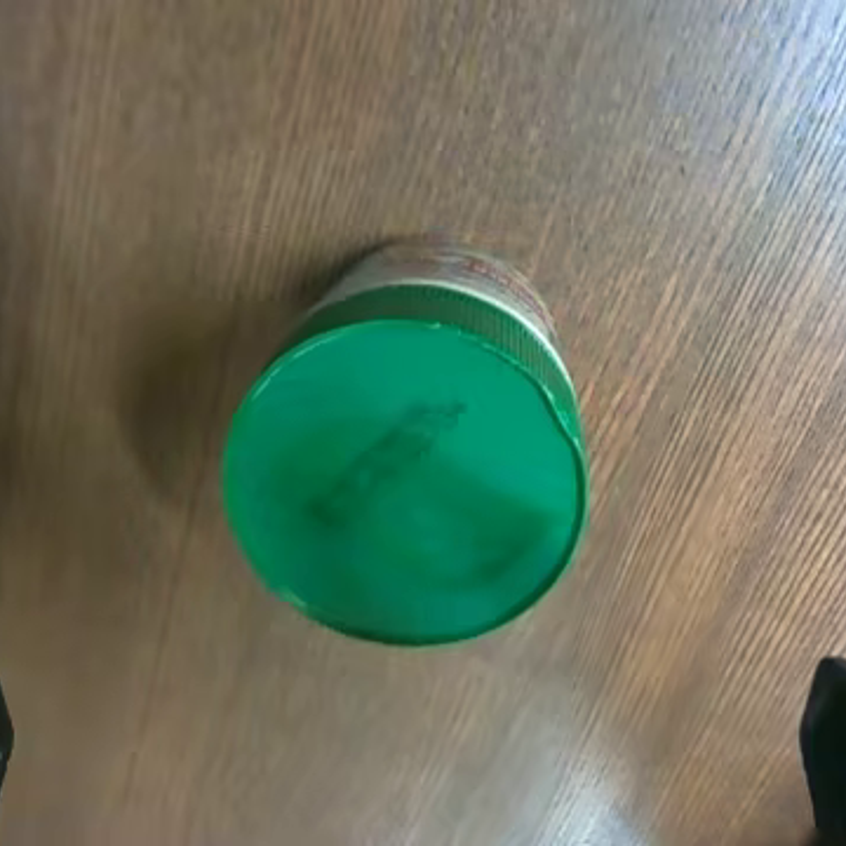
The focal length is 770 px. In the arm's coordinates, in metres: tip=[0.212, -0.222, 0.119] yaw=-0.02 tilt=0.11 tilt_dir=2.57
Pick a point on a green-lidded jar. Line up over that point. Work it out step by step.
Green-lidded jar: at (407, 457)
Spot straight below the gripper: (437, 521)
Offset right in the picture ≈ -0.005 m
Offset up in the picture ≈ 0.013 m
Picture right, in the arm's axes = (cos(yaw), sin(yaw)) = (cos(-0.02), sin(-0.02)) = (1.000, -0.020)
Picture up, in the arm's axes = (-sin(yaw), cos(yaw)) = (0.020, 1.000)
Move = offset right * picture right + offset up * picture up = -0.005 * (1.000, -0.020) + 0.013 * (0.020, 1.000) = (-0.005, 0.013) m
Goal = tip + move = (0.212, -0.222) + (-0.005, 0.013) = (0.207, -0.209) m
Distance to move = sqrt((-0.005)^2 + 0.013^2) = 0.014 m
Already lined up (within 0.02 m)? 0.014 < 0.02, so yes
